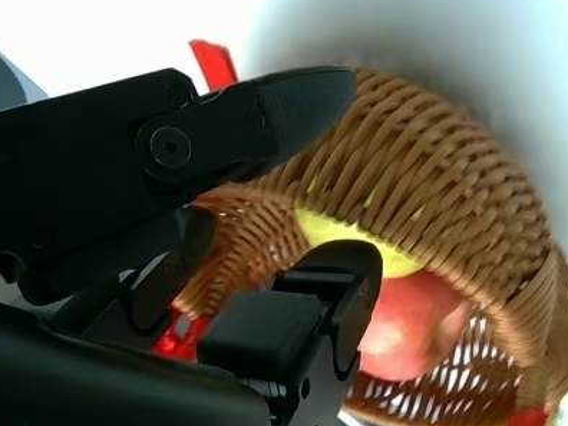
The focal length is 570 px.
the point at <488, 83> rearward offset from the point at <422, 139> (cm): 5
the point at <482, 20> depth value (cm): 18
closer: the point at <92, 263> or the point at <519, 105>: point at <92, 263>
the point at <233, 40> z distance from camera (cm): 23
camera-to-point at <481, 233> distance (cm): 15
